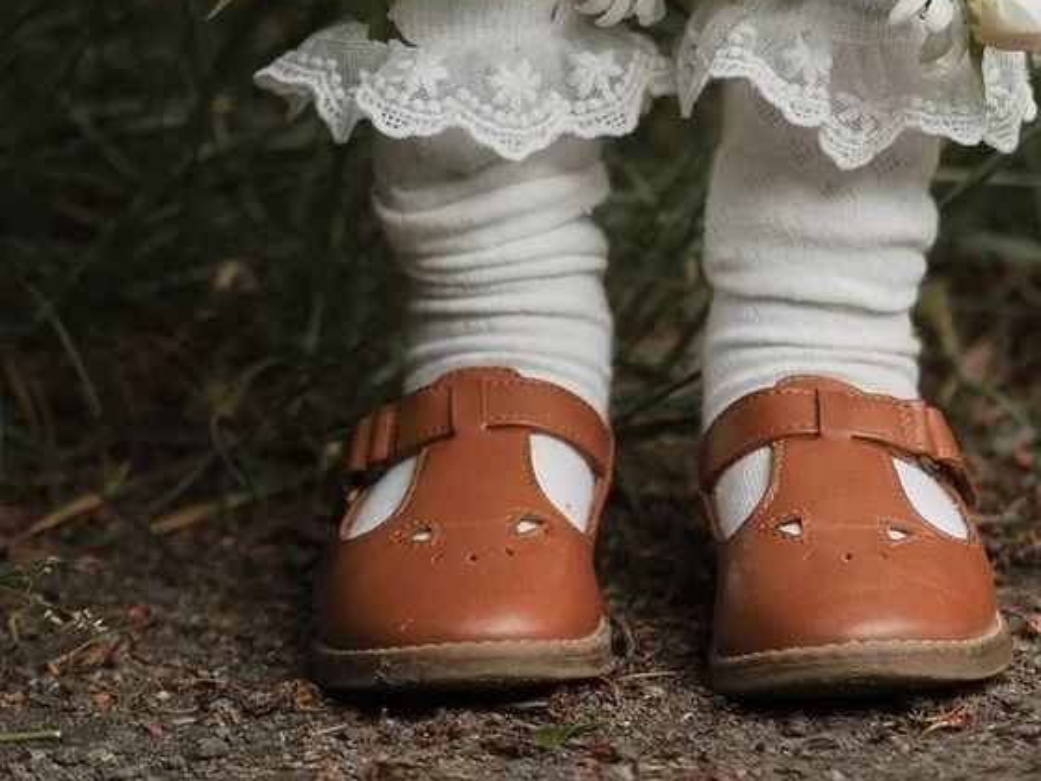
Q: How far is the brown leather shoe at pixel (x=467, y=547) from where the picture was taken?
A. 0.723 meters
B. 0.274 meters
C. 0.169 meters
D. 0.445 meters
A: A
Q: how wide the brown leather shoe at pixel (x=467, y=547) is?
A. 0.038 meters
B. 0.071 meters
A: B
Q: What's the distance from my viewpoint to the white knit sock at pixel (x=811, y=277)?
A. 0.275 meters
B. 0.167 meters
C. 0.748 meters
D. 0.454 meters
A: C
